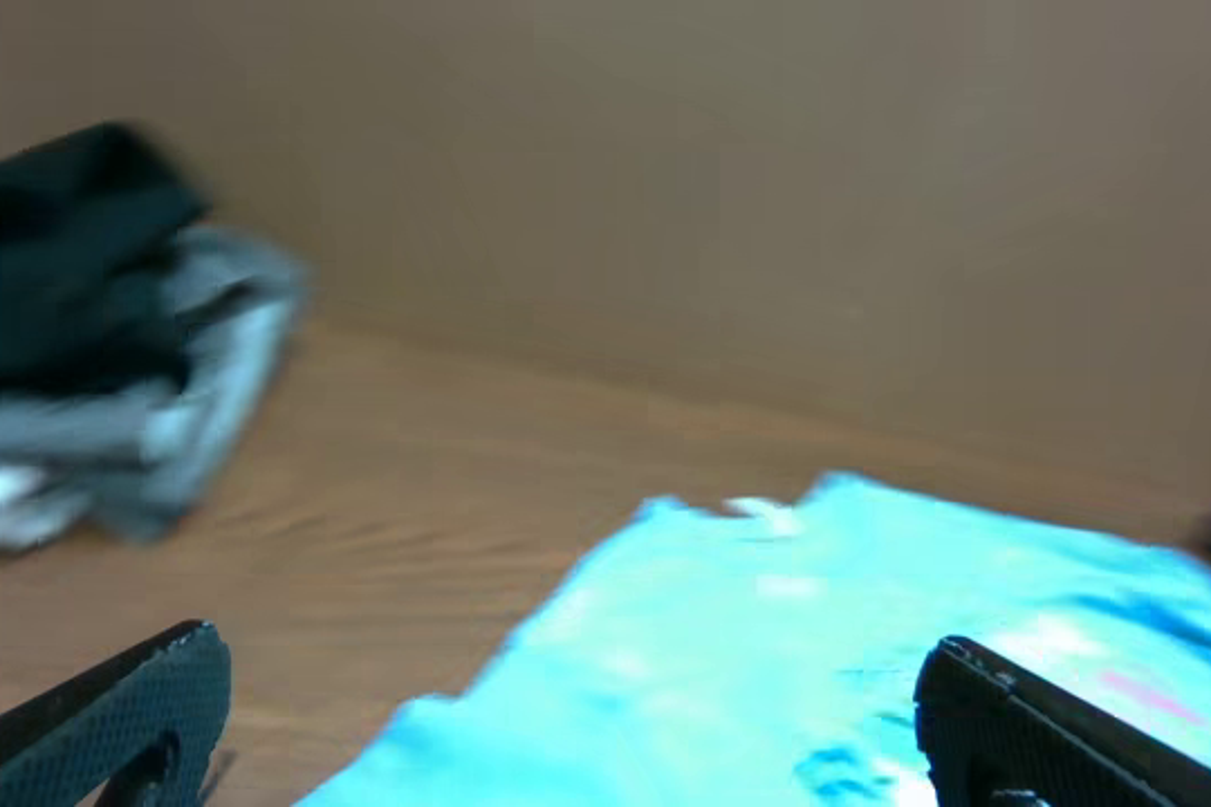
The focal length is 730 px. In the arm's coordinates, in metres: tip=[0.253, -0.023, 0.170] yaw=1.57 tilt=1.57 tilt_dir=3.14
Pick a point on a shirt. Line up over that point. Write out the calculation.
Shirt: at (871, 651)
Where the gripper would land: below the picture
Error right in the picture ≈ 0.227 m
Error up in the picture ≈ 0.235 m
Picture right, in the arm's axes = (cos(yaw), sin(yaw)) = (cos(1.57), sin(1.57)) = (0.001, 1.000)
Picture up, in the arm's axes = (-sin(yaw), cos(yaw)) = (-1.000, 0.001)
Move = error right × picture right + error up × picture up = 0.227 × (0.001, 1.000) + 0.235 × (-1.000, 0.001) = (-0.235, 0.227) m
New position = tip + move = (0.253, -0.023) + (-0.235, 0.227) = (0.018, 0.204) m
Length of the move = √((-0.235)² + 0.227²) = 0.327 m
Lined up already (within 0.02 m)? 0.327 ≥ 0.02, so no
